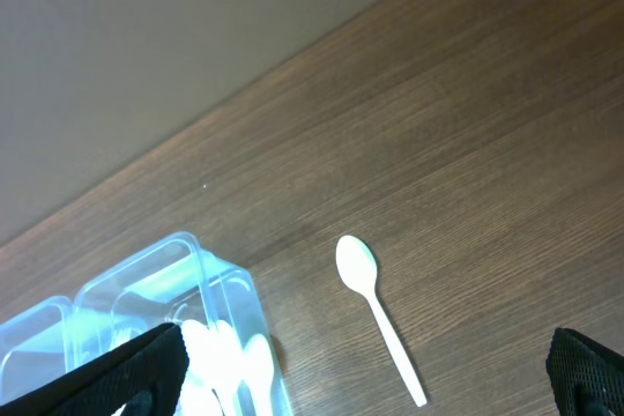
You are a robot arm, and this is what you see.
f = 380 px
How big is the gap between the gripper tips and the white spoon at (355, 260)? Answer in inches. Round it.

11

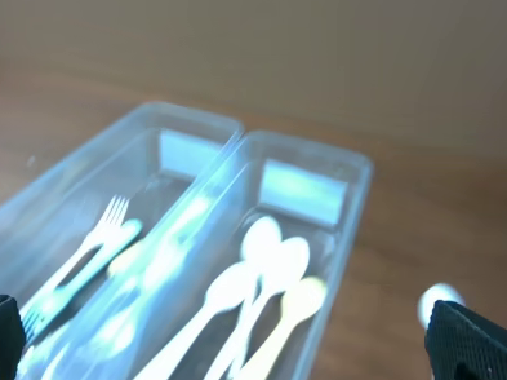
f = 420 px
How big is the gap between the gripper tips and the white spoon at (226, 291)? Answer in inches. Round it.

12

